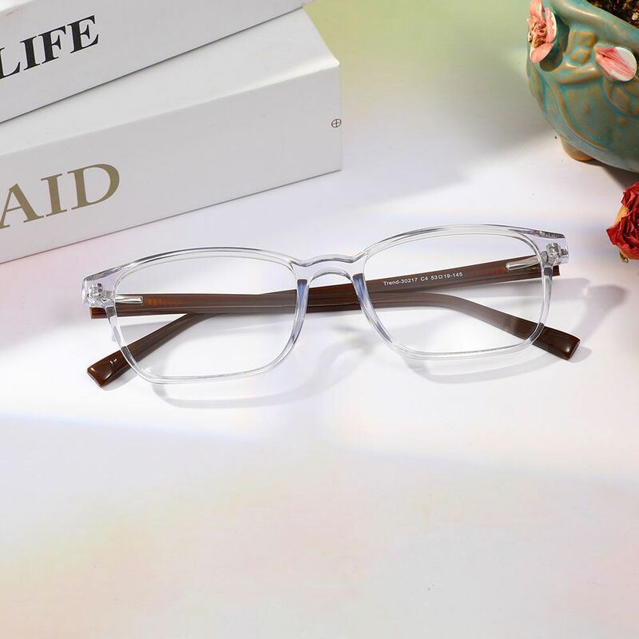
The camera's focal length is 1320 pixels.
- What's the camera's distance to the clear plastic eyeglass frame at pixel (334, 300)? I need it in centimeters. Number only.
= 39.9
- What is the distance between the camera and the eyeglasses at pixel (282, 289)? I need it in centimeters. Number only.
= 40.7
- Estimate the distance between the camera and point (17, 3). I need it in centimeters. Number only.
= 37.6
- Measure the straight-line distance from point (121, 173) to the clear plastic eyeglass frame at pixel (334, 300). I need it in centimeters. Number only.
= 7.8
- What's the camera's distance to point (499, 106)? I need it in centimeters. Number only.
= 46.8
- what is distance of point (117, 322) to the camera
I need it in centimeters. Number only.
= 38.6
- Camera distance of point (121, 173)? I need it in centimeters. Number only.
= 40.9
